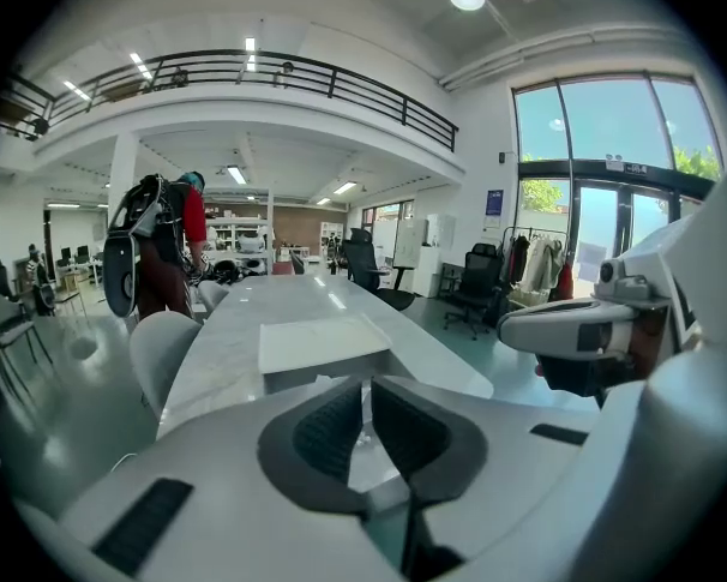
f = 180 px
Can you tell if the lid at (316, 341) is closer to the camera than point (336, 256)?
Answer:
yes
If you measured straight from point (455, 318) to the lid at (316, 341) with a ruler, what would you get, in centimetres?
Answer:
Around 265.0 cm, point to point.
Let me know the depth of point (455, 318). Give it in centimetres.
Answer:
The depth is 251.8 cm.
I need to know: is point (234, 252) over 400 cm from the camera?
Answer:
no
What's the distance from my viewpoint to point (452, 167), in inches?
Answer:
112.2 in, roughly.
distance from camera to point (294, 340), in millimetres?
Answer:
Looks like 325 mm.
